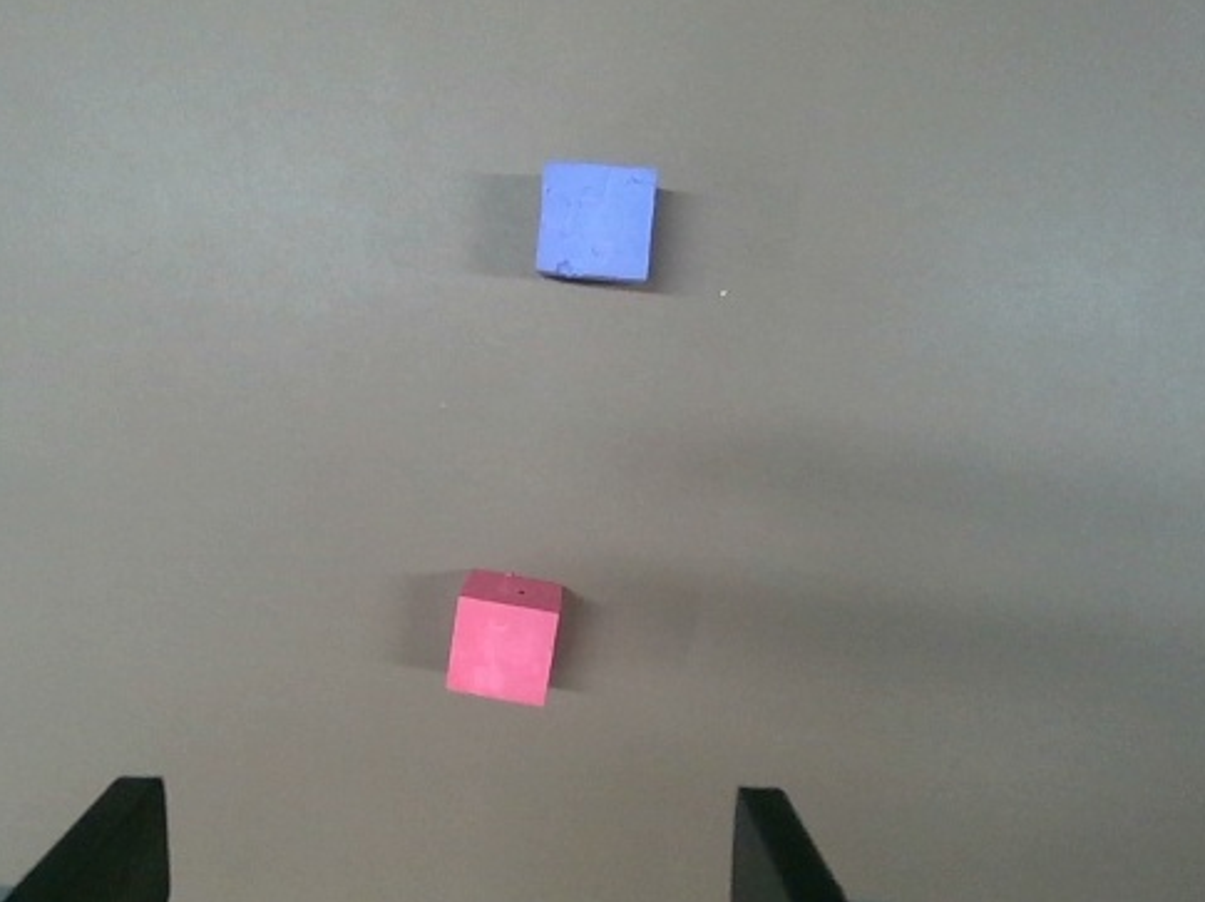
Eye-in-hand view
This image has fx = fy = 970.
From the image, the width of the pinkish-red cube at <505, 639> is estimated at 6.1 cm.
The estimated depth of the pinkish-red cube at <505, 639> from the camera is 56.7 cm.
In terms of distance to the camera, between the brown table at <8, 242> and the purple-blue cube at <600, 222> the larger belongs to the brown table.
